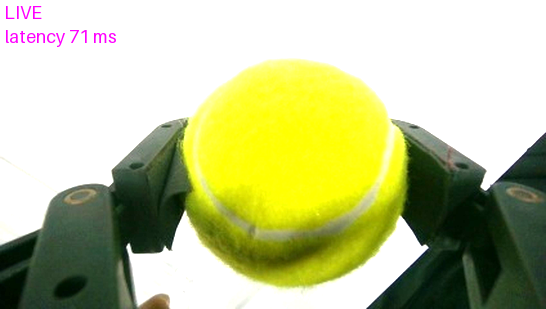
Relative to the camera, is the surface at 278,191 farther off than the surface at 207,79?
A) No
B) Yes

A) No

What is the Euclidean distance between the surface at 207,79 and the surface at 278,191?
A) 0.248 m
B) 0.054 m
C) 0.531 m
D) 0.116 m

D) 0.116 m

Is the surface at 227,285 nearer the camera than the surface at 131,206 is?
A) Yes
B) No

B) No

